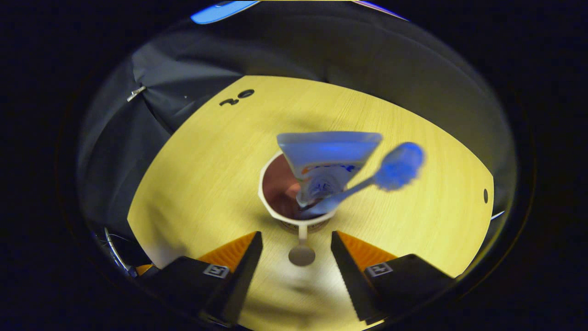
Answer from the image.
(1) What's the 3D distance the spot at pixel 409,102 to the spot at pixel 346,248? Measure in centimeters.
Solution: I'd say 38.9 centimeters.
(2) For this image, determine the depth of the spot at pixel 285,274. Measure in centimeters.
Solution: 17.1 centimeters.
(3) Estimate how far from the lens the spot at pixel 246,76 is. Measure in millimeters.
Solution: Approximately 454 millimeters.
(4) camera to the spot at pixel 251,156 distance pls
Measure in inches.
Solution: Maybe 10.8 inches.
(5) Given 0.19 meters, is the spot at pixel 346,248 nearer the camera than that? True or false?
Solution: true
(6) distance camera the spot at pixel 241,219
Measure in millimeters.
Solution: Close to 221 millimeters.
